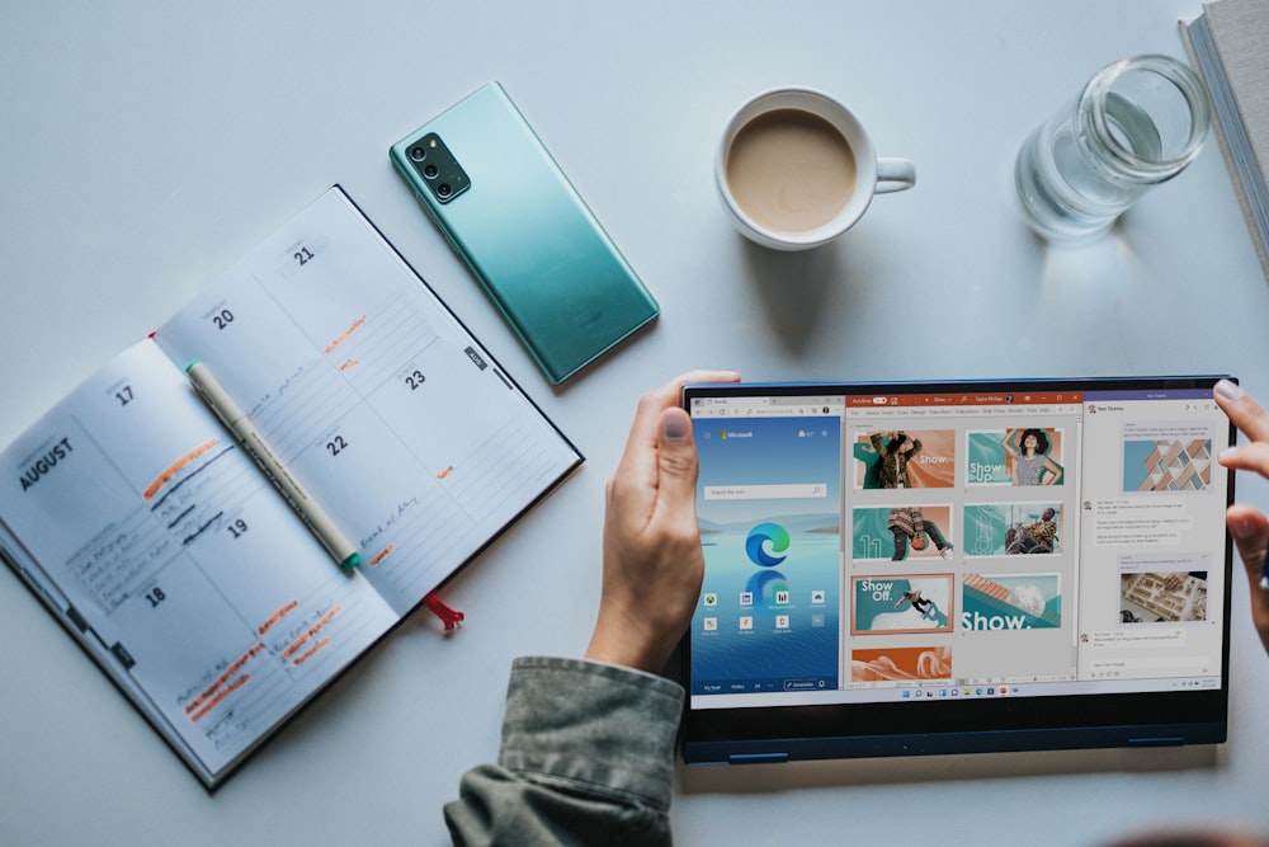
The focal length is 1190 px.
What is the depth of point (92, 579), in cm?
64.4
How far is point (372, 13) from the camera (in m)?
0.674
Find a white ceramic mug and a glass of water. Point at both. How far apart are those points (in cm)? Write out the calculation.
White ceramic mug: at (801, 169), depth ≈ 63.8 cm
Glass of water: at (1111, 146), depth ≈ 61.6 cm
Offset in the image plane ≈ 15.7 cm
Depth offset = 63.8 - 61.6 = 2.2 cm
Distance = √(offset in the image plane² + depth offset²) = √(15.7² + 2.2²) = 15.9 cm
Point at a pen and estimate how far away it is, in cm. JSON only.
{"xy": [272, 466], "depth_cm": 64.6}
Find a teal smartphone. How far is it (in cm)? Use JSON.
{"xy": [524, 233], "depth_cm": 66.3}
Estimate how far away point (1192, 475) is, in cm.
64.7
